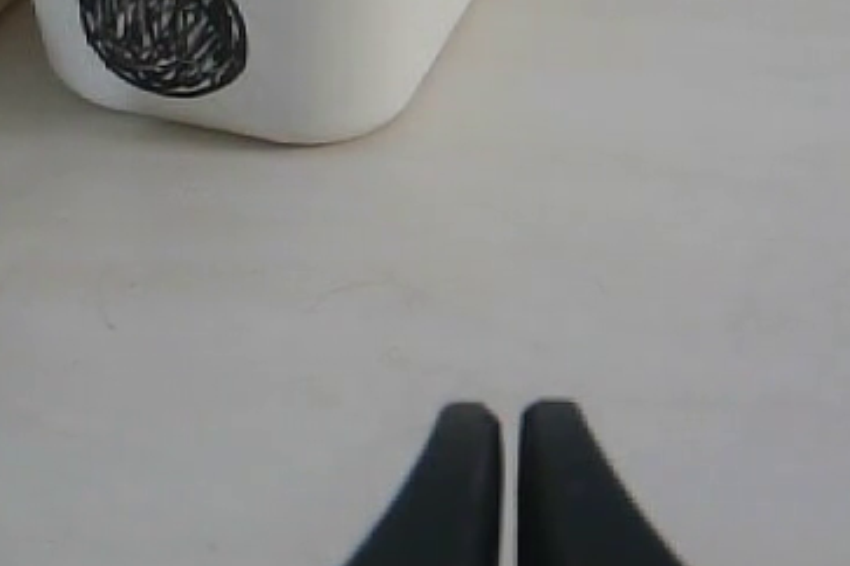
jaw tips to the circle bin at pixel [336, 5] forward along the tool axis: 12.4 inches
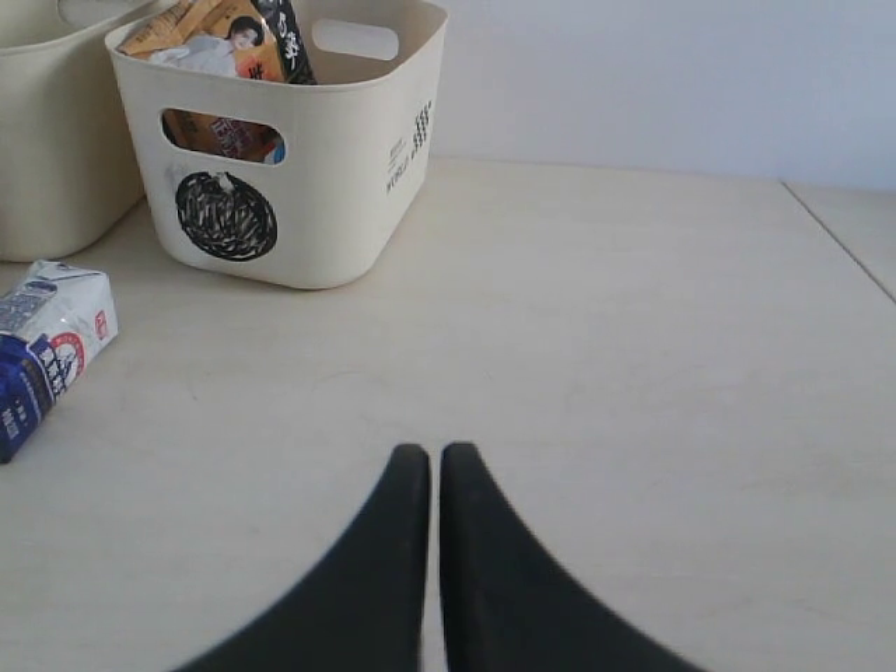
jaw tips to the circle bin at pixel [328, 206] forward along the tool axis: 12.4 inches
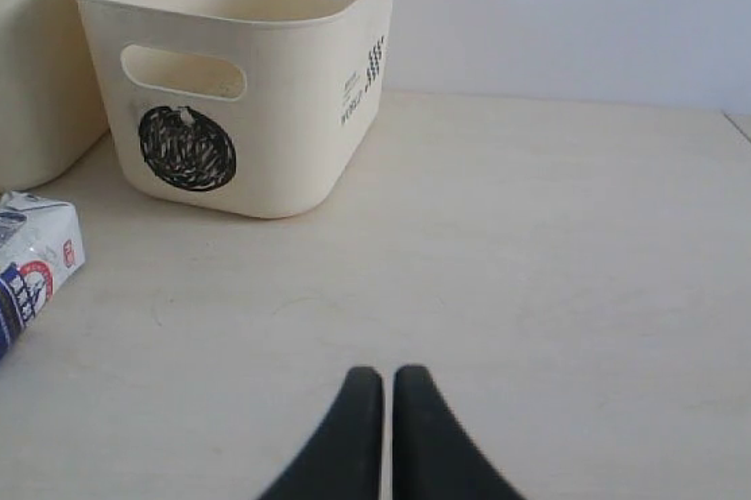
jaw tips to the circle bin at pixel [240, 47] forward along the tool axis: 11.4 inches
